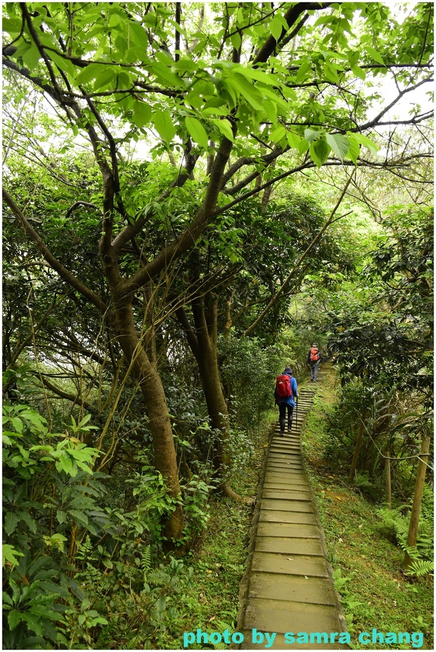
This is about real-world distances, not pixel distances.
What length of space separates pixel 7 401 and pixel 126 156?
5.38 metres

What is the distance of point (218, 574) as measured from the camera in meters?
4.19

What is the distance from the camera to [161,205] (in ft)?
10.2

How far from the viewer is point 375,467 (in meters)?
7.26

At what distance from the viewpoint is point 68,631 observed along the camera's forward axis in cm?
222

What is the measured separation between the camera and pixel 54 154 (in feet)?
19.7

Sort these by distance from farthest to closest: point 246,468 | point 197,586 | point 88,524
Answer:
1. point 246,468
2. point 197,586
3. point 88,524

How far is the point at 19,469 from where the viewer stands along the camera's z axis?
181cm

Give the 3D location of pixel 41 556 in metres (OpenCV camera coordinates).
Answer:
(-0.94, 1.22, 1.96)

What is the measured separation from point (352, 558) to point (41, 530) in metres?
4.18

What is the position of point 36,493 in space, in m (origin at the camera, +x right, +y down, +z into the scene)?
(-0.98, 0.91, 2.01)

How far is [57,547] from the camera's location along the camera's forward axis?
2.09 metres

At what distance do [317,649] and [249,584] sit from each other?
2.96 feet

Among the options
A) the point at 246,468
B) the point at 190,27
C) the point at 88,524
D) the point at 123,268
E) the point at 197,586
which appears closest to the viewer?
the point at 88,524

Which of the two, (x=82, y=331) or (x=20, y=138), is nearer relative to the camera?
(x=82, y=331)

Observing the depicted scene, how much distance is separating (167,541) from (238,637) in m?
1.25

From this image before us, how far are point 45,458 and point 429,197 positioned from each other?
18.2 ft

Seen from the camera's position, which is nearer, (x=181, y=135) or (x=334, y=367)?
(x=181, y=135)

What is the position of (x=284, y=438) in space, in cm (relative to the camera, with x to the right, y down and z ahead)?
(157, 266, 878)

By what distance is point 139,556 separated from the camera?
3.62 meters

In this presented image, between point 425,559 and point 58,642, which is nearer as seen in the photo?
point 58,642

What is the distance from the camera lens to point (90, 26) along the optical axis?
2.66 m

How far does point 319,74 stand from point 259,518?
16.5 feet
